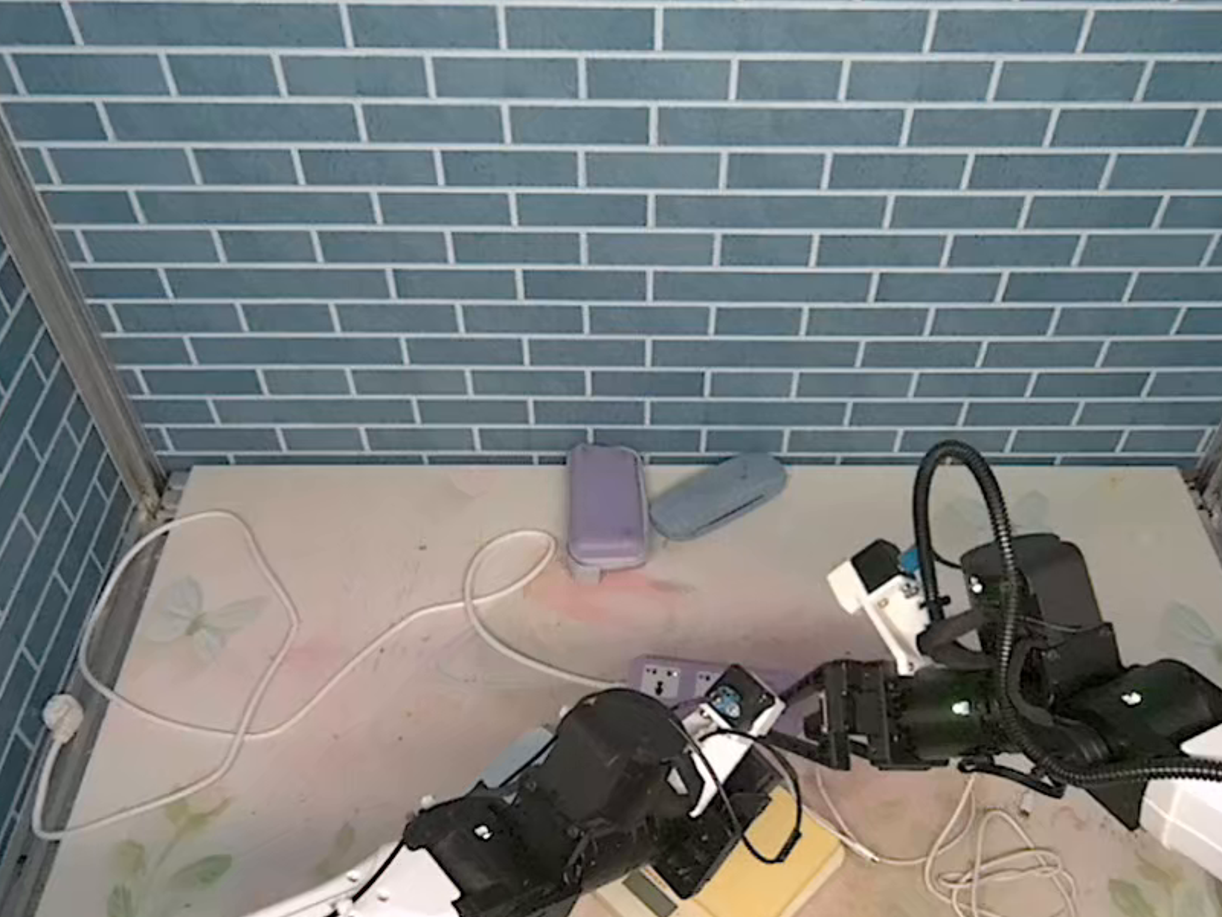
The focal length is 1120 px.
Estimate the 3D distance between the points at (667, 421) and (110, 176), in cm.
57.6
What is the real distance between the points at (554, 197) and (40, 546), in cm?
58.6
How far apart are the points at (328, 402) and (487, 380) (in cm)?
17.3
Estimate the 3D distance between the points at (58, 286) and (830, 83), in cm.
72.3
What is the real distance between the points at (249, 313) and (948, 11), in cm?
69.2
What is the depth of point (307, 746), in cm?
102.2
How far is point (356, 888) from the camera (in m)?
0.537
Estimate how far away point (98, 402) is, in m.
1.166
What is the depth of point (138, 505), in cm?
126.5
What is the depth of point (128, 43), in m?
0.900
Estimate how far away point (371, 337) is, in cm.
112.5
